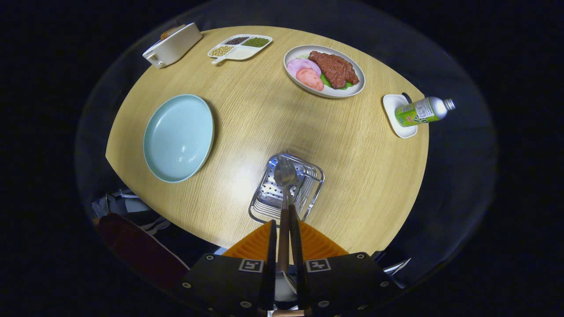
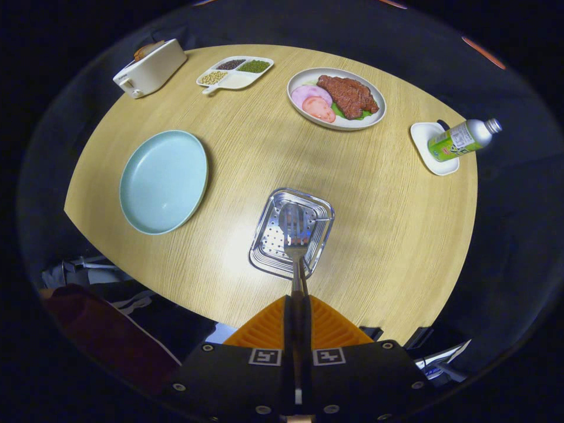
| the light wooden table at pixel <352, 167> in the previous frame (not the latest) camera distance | 28.6 cm |
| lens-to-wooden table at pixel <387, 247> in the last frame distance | 29.7 cm |
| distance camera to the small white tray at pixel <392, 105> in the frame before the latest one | 28.5 cm |
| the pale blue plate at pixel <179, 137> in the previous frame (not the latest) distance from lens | 24.9 cm |
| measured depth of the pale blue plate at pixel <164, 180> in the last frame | 30.8 cm |
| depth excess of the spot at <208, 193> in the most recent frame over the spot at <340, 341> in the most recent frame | 23.7 cm |
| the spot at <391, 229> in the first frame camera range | 29.8 cm |
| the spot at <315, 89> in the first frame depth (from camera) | 26.8 cm |
